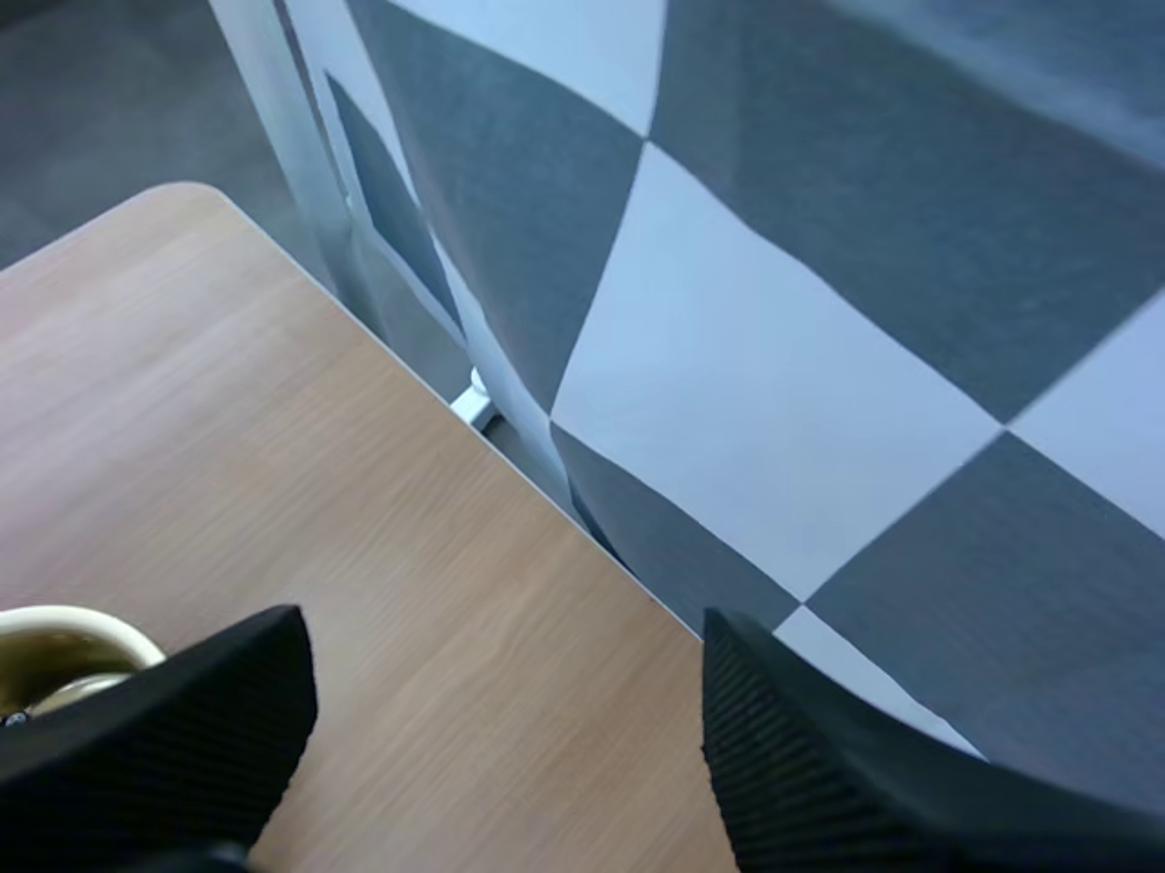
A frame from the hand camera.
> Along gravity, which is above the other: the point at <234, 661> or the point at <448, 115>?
the point at <234, 661>
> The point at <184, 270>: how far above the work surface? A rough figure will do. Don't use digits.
zero millimetres
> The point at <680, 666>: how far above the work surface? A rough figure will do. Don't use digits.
zero millimetres
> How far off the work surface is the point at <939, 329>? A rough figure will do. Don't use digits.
two hundred forty-five millimetres
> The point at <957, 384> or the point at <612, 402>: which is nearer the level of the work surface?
the point at <612, 402>
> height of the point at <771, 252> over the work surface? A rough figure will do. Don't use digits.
two hundred thirty millimetres
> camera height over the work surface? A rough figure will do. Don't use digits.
four hundred nine millimetres
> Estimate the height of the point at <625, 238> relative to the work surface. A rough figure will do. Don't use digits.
one hundred ninety-five millimetres
